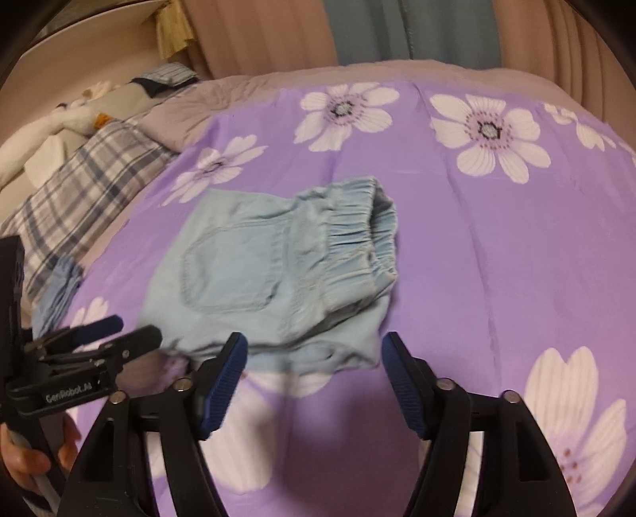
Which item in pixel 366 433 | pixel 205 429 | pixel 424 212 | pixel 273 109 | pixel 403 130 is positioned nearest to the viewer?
pixel 205 429

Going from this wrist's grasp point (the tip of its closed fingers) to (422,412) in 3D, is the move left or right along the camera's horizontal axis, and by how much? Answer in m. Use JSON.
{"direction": "right", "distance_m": 0.033}

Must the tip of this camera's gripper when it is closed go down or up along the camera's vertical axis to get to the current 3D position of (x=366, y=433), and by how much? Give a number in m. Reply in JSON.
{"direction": "down", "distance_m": 0.086}

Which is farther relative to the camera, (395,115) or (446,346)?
(395,115)

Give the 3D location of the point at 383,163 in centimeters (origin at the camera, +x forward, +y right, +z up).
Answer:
(33.5, 10.1, 16.5)

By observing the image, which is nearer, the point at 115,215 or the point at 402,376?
the point at 402,376

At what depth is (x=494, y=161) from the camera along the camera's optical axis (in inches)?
11.06

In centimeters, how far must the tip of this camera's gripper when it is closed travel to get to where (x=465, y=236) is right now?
20.9

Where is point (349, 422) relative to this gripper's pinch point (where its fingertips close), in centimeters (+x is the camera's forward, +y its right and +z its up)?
(3.5, 2.5, -8.0)

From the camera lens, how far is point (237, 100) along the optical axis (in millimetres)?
835

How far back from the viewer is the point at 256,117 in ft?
1.782

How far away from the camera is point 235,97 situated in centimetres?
84.1

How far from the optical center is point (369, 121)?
39.9 cm

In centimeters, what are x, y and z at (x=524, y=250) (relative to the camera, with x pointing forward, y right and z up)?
(20.2, 23.3, 2.5)

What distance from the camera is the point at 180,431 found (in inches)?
1.99

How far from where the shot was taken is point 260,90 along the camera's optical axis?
2.873 ft

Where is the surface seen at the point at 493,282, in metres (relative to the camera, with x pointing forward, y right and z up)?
(0.199, 0.177, -0.010)

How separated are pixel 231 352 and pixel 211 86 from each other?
3.873 ft

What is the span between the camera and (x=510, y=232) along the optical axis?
0.219 metres

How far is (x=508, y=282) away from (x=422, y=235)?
11.0 cm

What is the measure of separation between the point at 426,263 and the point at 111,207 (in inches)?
31.38

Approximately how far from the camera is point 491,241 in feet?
0.730

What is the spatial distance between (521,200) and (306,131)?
1.382 ft

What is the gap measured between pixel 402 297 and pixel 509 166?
29.5 centimetres

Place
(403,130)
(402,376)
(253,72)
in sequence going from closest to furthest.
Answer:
1. (402,376)
2. (403,130)
3. (253,72)

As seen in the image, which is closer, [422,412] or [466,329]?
[422,412]
